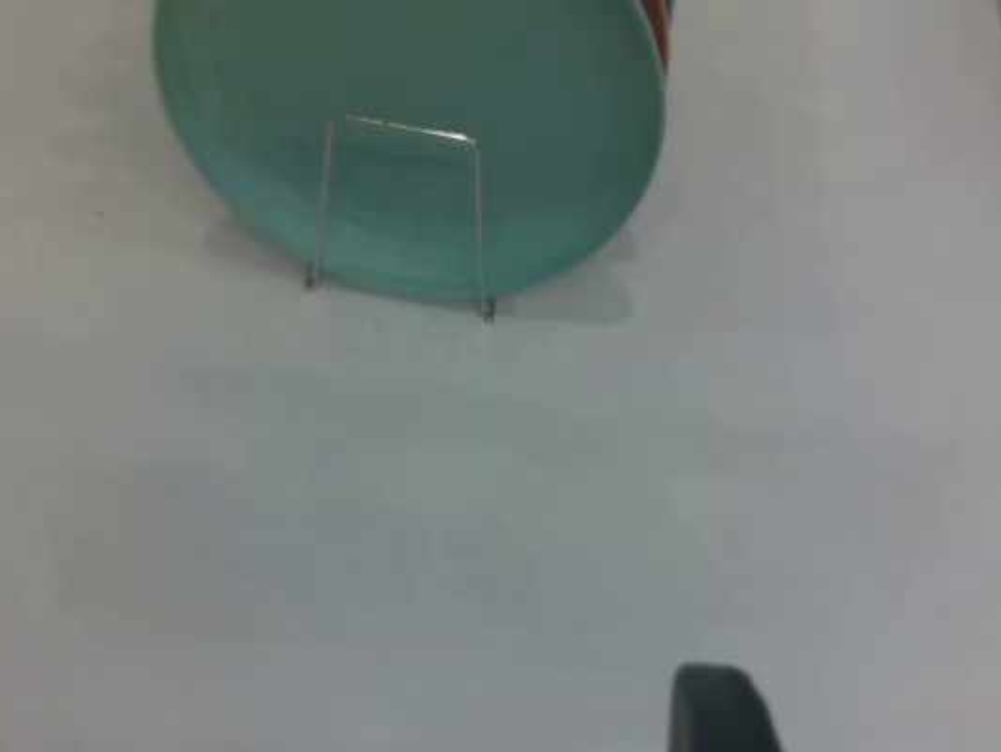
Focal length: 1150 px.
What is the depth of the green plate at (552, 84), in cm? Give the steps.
True size: about 19.8 cm
Edges: (187, 150), (660, 150)
Apparent size = 660 - 187 = 473 px
Depth = focal length * true size / apparent size = 1150 * 19.8 / 473 = 48.1 cm
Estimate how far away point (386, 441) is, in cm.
49.0
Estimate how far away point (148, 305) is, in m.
0.52
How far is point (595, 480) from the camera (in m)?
0.49
